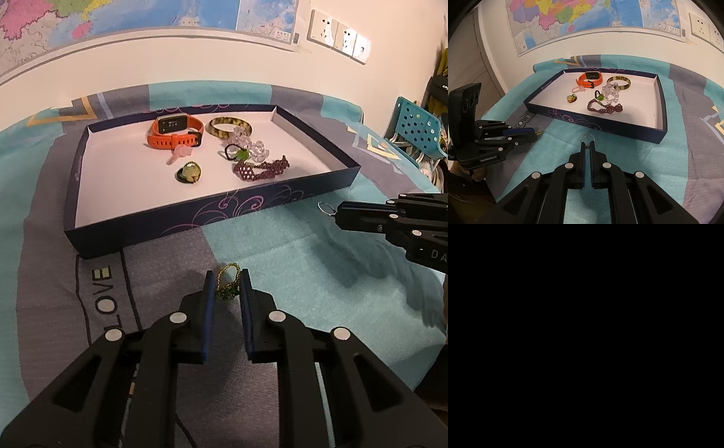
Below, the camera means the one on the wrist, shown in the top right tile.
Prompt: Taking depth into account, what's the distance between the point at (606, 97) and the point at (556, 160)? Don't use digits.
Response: Fifteen centimetres

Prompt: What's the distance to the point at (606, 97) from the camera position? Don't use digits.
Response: Twenty-one centimetres

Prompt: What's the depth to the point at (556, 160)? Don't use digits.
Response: Fourteen centimetres

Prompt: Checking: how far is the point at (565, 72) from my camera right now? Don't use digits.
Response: Thirty-four centimetres

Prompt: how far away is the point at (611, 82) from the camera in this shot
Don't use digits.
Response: Twenty-six centimetres

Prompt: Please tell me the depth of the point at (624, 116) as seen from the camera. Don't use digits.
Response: Eighteen centimetres

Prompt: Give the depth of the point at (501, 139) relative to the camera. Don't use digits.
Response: Twelve centimetres

